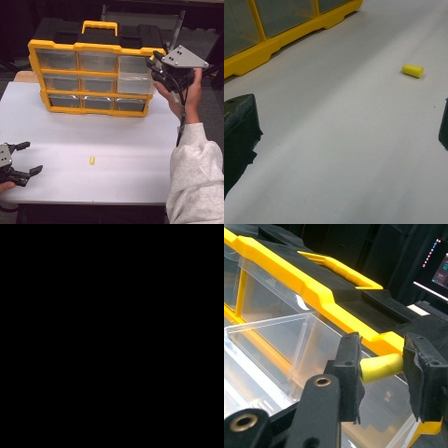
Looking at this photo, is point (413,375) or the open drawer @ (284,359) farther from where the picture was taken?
The more distant is the open drawer @ (284,359).
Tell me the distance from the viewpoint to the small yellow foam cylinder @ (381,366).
Approximately 9.5 cm.
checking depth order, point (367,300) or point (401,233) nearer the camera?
The nearer one is point (367,300).
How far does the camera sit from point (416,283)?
143.2 cm, roughly.
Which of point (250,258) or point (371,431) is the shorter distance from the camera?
Point (371,431), it seems.
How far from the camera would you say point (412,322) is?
The camera is 19.6 cm from point (412,322).
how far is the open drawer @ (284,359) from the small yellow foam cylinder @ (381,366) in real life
That's roughly 11.7 cm.
